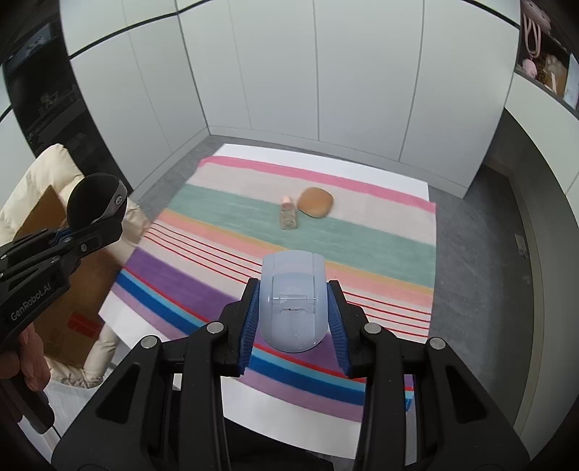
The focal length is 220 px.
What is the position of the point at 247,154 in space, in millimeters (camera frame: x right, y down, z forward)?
(-108, -184, 537)

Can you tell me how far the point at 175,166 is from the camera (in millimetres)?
1354

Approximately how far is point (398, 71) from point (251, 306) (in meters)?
1.049

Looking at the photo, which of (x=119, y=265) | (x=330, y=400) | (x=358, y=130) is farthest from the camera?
(x=358, y=130)

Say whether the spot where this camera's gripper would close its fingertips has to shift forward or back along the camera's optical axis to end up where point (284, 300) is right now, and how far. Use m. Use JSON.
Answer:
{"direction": "back", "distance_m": 0.018}

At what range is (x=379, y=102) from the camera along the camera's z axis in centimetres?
87.0

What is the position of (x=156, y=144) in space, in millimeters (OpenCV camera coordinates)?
(-855, -529, 1169)

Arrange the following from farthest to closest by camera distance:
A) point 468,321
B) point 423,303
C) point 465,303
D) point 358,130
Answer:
point 358,130, point 465,303, point 468,321, point 423,303

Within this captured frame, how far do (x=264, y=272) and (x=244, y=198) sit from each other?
13.12 inches

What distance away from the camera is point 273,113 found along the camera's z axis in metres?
1.194

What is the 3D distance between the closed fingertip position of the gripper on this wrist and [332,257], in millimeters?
229

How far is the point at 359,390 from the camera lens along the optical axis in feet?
0.726

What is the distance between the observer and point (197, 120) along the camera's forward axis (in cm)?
139.4

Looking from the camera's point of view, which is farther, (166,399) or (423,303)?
(423,303)

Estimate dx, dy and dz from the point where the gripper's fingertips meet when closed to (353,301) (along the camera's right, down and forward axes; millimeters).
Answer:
(90, 70, 171)

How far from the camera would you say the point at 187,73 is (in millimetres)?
1111

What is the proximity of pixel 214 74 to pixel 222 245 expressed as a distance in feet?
4.226

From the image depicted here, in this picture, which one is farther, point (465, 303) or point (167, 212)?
point (465, 303)

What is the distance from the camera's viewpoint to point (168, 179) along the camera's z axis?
1272 millimetres

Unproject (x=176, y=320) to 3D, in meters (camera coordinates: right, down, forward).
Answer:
(-0.180, 0.146, 0.296)

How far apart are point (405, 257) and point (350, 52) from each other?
91.5cm

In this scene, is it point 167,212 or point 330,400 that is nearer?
point 330,400

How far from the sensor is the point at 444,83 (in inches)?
24.48

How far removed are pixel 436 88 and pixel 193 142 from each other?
5.118 feet

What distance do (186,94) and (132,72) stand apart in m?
0.466

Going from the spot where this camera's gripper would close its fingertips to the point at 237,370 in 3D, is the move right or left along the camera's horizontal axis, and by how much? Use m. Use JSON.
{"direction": "left", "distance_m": 0.019}

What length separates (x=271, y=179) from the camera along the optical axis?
47.0 cm
